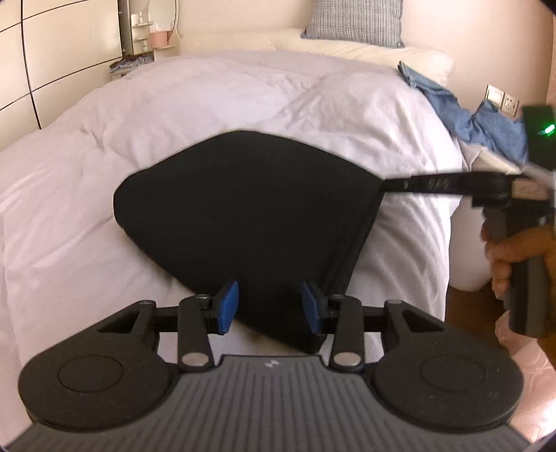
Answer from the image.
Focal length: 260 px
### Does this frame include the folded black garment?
Yes

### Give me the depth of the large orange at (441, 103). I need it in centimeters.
Not in view

